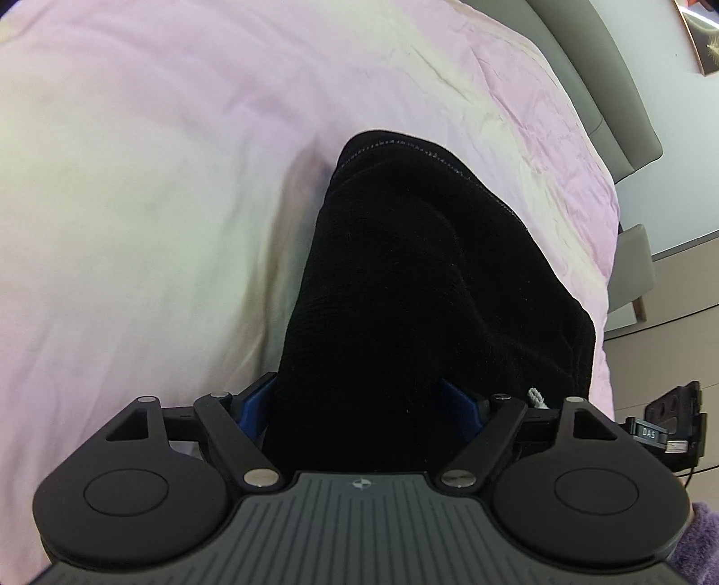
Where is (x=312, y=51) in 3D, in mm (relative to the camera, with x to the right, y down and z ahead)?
(-38, -195, 206)

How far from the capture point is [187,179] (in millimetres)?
125

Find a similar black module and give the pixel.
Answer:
(665, 421)

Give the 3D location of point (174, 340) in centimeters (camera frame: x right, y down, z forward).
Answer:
(-6.9, 1.5, 10.9)

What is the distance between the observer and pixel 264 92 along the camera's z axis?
0.538 feet

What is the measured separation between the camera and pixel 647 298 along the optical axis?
1.18 metres

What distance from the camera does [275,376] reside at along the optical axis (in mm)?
127

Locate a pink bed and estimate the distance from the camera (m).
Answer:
(135,180), 0.108 m

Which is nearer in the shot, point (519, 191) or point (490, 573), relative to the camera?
point (490, 573)

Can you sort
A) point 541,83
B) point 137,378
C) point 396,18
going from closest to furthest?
1. point 137,378
2. point 396,18
3. point 541,83

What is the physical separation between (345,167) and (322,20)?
206mm

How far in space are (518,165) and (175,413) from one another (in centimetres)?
54.5

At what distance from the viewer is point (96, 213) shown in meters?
0.09

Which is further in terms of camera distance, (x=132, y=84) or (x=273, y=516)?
(x=132, y=84)

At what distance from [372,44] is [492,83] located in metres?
0.39

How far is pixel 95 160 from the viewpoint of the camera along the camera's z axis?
0.10m

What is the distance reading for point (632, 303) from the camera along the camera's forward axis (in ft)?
4.11

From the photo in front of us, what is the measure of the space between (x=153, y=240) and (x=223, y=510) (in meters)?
0.10

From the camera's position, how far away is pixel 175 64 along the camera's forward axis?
0.413 feet
